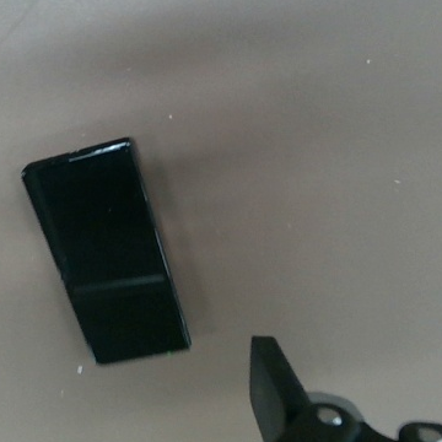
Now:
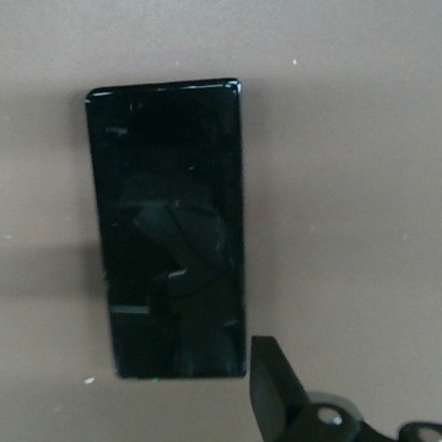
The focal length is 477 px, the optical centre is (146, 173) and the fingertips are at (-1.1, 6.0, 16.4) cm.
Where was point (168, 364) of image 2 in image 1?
[135, 348]
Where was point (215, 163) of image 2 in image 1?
[127, 203]
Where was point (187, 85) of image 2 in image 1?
[94, 150]
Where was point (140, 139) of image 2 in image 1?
[68, 195]
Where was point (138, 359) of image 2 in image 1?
[111, 349]
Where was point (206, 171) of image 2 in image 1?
[122, 210]
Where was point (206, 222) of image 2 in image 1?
[132, 245]
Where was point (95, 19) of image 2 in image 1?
[15, 115]
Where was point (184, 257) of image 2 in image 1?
[123, 271]
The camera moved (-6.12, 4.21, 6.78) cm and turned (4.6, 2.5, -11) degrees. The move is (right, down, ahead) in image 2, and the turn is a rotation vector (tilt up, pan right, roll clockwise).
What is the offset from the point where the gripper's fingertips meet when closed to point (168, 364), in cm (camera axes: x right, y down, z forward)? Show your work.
In image 1: (135, 348)
Lens distortion: small
Without the rotation = (135, 348) rotated by (-4.6, -2.5, 11) degrees = (75, 386)
Shift in x = 75 - 168 = -93 px
Pixels from centre = 75 - 146 = -71 px
Depth = (focal length · move right - pixels from centre · move ahead) / shift = (477 · (-6.12) - (-71) · 6.78) / (-93) = (-2919.24 - (-481.38)) / (-93) = -2437.86 / (-93) = 26.2 cm
Right of the camera = (x - centre x) · depth / focal length = (168 - 146) · 26.2 / 477 = 1.2 cm
Down from the camera = (y - centre y) · depth / focal length = (364 - 173) · 26.2 / 477 = 10.5 cm
From the fingertips = (right, down, depth) - fingertips = (1.2, 10.5, 26.2) - (-1.1, 6.0, 16.4) = (2.3, 4.5, 9.8) cm
Between the fingers? no
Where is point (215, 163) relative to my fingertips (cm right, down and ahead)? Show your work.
In image 1: (127, 203)
Lens distortion: small
Without the rotation = (127, 203) rotated by (-4.6, -2.5, 11) degrees = (97, 235)
Shift in x = 97 - 215 = -118 px
Pixels from centre = 97 - 146 = -49 px
Depth = (focal length · move right - pixels from centre · move ahead) / shift = (477 · (-6.12) - (-49) · 6.78) / (-118) = (-2919.24 - (-332.22)) / (-118) = -2587.02 / (-118) = 21.9 cm
Right of the camera = (x - centre x) · depth / focal length = (215 - 146) · 21.9 / 477 = 3.2 cm
Down from the camera = (y - centre y) · depth / focal length = (163 - 173) · 21.9 / 477 = -0.5 cm
From the fingertips = (right, down, depth) - fingertips = (3.2, -0.5, 21.9) - (-1.1, 6.0, 16.4) = (4.3, -6.5, 5.5) cm
Between the fingers? no
